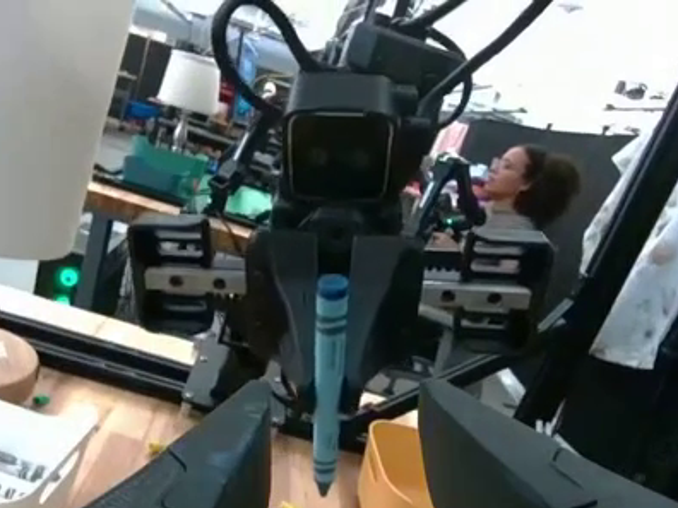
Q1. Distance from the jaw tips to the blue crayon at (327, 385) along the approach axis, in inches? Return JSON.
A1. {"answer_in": 2.5}

